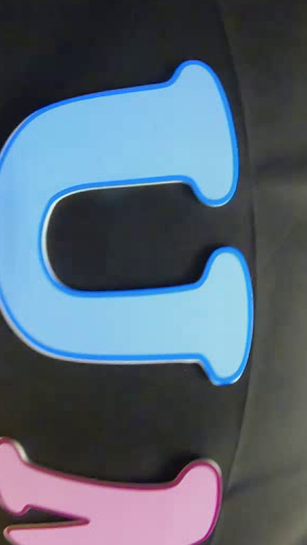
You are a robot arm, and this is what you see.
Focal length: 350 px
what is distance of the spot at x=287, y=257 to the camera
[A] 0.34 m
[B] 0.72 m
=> [A]
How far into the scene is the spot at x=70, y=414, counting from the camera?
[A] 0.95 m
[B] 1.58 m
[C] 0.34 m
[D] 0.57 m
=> [C]
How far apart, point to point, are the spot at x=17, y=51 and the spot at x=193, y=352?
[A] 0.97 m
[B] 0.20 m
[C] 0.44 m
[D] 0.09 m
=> [C]
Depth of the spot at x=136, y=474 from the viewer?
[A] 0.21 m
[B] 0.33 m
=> [B]
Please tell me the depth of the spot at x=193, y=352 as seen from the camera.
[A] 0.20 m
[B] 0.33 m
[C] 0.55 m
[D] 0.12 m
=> [B]
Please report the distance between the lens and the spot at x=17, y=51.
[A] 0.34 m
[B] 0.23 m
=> [A]
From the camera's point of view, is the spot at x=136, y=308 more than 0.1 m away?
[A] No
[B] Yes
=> [B]
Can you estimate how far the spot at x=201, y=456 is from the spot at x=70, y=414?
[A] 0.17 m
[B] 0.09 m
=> [A]
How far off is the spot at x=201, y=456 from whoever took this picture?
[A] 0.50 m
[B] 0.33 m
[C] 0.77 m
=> [B]
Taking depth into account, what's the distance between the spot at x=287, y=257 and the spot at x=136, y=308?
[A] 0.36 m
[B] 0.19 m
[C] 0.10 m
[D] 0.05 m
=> [B]
